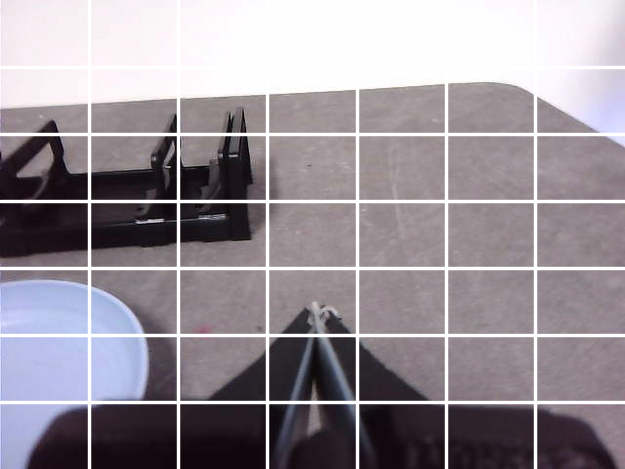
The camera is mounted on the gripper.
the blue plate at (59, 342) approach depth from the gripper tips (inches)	4.8
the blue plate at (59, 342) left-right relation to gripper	left
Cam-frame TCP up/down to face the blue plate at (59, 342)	down
